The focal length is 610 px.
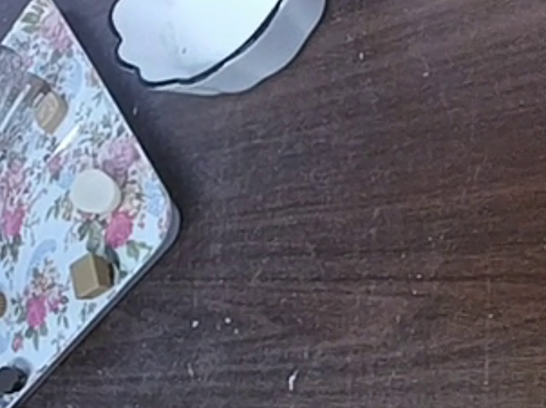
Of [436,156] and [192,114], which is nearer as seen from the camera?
[436,156]

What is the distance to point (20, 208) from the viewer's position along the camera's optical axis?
429mm

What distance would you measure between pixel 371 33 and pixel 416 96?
45 millimetres

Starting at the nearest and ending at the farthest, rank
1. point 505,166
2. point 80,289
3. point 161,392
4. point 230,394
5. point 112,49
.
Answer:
point 505,166 → point 230,394 → point 161,392 → point 80,289 → point 112,49

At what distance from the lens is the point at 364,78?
0.30 m

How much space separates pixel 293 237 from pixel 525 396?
132 millimetres

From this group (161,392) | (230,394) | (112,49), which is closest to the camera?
(230,394)

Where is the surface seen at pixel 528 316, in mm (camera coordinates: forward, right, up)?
(227, 102, -42)

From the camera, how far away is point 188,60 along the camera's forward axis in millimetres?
355

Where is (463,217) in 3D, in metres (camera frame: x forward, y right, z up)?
(0.253, 0.081, -0.005)

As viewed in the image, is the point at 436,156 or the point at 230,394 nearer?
the point at 436,156

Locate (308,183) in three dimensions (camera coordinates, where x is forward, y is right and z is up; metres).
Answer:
(0.301, 0.017, 0.010)

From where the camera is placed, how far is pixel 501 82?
0.846 ft

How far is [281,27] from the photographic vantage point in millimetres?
293

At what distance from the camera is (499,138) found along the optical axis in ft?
0.83

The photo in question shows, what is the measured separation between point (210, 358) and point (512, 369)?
151 millimetres

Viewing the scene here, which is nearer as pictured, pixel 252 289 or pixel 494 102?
pixel 494 102

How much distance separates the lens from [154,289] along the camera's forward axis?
0.34m

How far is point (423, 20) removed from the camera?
11.30 inches

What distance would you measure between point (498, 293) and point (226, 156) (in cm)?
16.4

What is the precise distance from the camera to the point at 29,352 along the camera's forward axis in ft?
1.26

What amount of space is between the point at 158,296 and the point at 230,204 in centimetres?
6.7

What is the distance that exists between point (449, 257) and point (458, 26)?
0.11 meters
